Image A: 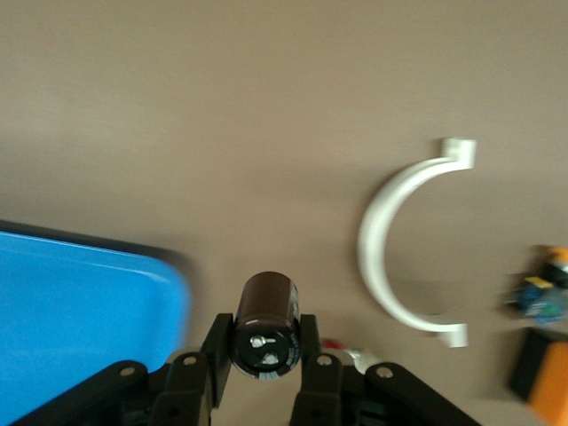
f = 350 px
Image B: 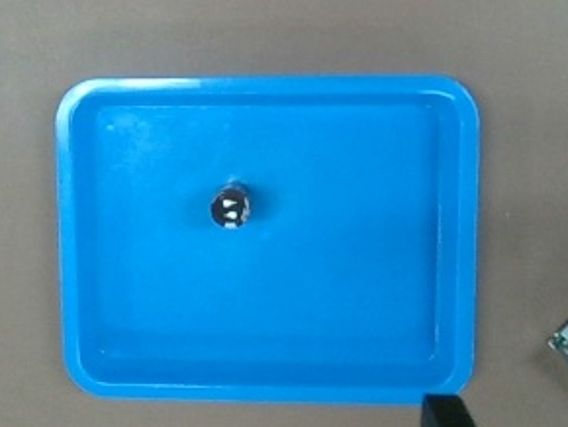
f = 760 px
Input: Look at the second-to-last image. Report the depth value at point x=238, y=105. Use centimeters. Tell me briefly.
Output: I'd say 28.7 cm.
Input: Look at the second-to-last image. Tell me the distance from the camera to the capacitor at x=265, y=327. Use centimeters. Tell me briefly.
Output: It's about 13.7 cm away.
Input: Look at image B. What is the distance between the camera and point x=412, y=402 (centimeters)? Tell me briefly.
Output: Around 63.7 cm.
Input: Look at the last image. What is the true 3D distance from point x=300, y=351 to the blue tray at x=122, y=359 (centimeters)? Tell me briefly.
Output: Estimated: 15.2 cm.
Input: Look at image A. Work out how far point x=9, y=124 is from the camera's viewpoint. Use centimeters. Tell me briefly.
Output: Close to 26.5 cm.
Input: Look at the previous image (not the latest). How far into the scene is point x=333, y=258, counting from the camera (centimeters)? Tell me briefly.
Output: 32.2 cm, roughly.
